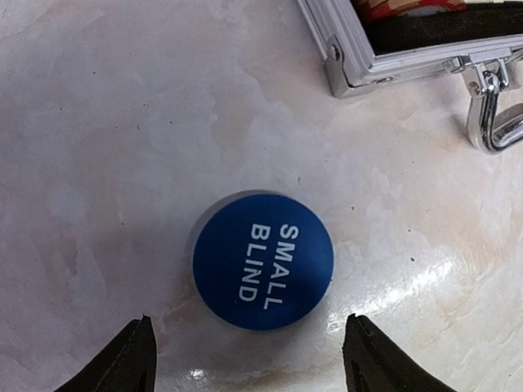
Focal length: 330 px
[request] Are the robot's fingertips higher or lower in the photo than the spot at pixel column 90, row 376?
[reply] higher
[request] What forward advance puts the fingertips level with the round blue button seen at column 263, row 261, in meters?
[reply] approximately 0.022 m
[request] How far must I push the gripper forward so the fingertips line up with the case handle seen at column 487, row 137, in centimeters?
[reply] approximately 3.5 cm
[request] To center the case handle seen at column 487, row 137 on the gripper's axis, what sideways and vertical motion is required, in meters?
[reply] right: 0.094 m and up: 0.055 m
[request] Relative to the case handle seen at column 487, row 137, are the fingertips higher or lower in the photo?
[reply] lower
